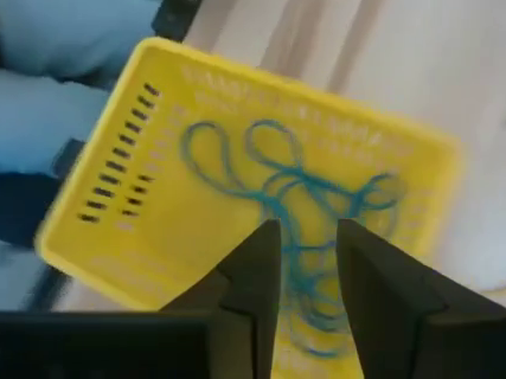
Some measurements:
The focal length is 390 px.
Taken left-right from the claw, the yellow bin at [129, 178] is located 8.5 centimetres left.
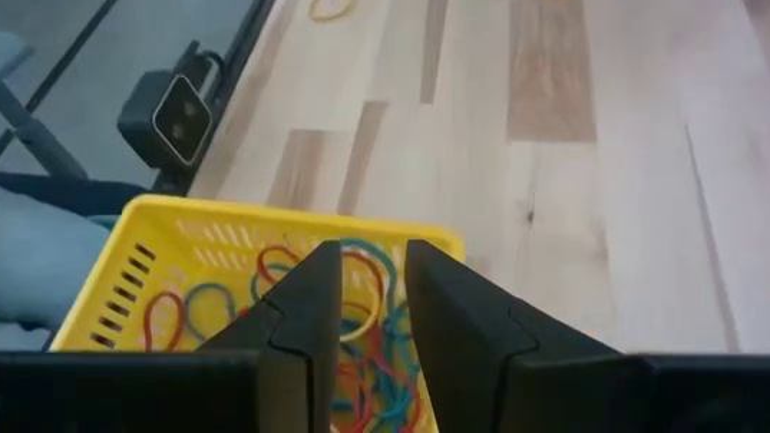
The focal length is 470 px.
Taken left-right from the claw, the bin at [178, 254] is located 8.7 centimetres left.
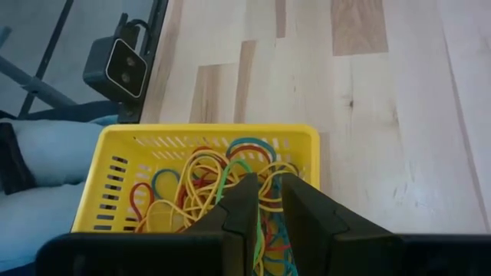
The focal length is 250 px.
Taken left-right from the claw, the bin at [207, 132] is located 3.6 centimetres left.
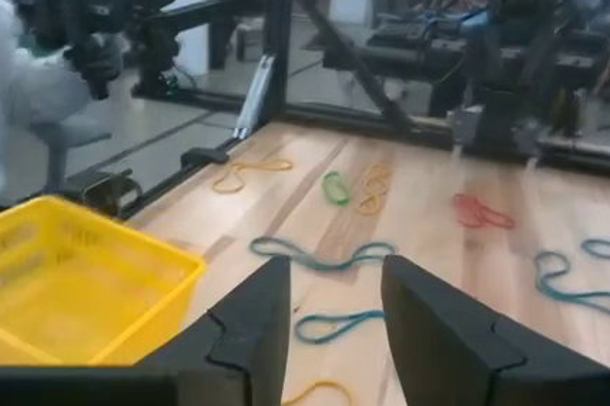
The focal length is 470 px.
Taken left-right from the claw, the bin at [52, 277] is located 18.7 centimetres left.
